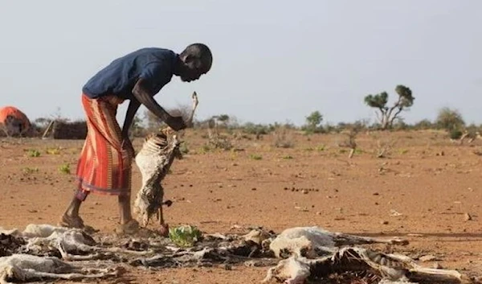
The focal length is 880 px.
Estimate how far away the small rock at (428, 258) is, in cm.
612.9
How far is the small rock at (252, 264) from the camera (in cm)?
578.1
